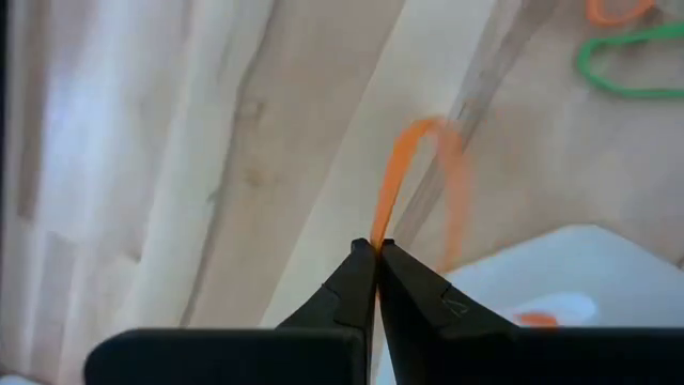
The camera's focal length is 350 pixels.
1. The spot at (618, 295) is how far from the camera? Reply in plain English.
The estimated depth of the spot at (618, 295) from the camera is 17.0 cm.
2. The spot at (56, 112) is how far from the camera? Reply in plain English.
The estimated depth of the spot at (56, 112) from the camera is 19.4 cm.
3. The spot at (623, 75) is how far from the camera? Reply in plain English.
The estimated depth of the spot at (623, 75) from the camera is 14.3 cm.
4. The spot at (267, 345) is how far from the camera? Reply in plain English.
The estimated depth of the spot at (267, 345) from the camera is 3.5 cm.
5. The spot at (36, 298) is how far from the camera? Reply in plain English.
The estimated depth of the spot at (36, 298) from the camera is 24.9 cm.
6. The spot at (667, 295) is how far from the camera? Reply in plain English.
The estimated depth of the spot at (667, 295) from the camera is 16.9 cm.
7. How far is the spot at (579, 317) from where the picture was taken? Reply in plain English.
The spot at (579, 317) sits 17.7 cm from the camera.
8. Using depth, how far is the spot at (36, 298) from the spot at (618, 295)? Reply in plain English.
From the spot at (36, 298) to the spot at (618, 295) it is 36.9 cm.
